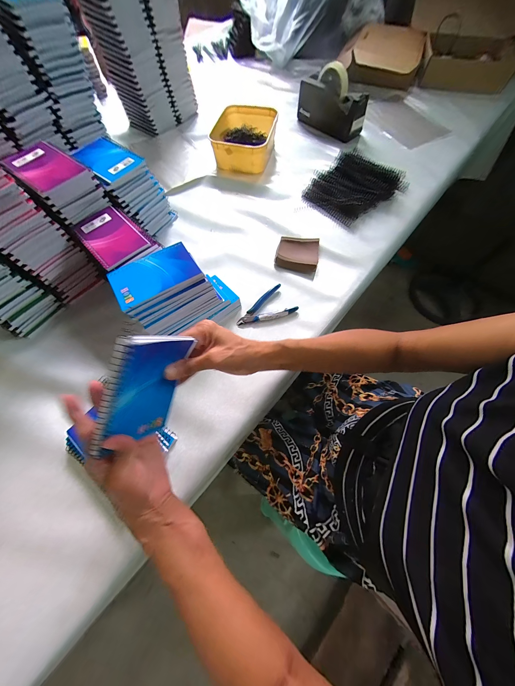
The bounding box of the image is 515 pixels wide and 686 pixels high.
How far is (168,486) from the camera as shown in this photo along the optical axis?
0.888ft

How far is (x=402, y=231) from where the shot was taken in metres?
0.533

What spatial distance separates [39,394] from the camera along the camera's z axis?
1.260 feet

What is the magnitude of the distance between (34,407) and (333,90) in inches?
40.85

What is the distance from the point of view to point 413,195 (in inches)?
23.49

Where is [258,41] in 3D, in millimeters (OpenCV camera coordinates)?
(5, -1108, 834)

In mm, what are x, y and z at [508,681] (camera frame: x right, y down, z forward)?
(127, 173, 116)

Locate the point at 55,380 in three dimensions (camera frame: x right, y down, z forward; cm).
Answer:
(-35.1, 6.5, 39.6)

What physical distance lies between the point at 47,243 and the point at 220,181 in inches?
17.26

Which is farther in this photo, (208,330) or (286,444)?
(286,444)

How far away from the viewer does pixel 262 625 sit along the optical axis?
238 millimetres

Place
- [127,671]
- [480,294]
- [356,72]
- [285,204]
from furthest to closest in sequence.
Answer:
[480,294] > [127,671] > [356,72] > [285,204]

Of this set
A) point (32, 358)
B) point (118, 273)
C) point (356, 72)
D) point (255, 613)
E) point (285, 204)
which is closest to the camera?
point (255, 613)

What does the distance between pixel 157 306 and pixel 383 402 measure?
1.431ft

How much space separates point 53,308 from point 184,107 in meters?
0.765

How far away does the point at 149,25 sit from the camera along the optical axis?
0.562 metres

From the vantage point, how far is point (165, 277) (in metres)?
0.359

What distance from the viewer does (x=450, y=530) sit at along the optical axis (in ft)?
0.576

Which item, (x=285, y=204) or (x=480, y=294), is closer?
(x=285, y=204)

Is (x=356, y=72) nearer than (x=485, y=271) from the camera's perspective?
Yes

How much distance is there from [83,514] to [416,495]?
0.427 m

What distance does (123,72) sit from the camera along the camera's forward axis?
0.605 m

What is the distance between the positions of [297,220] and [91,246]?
16.93 inches
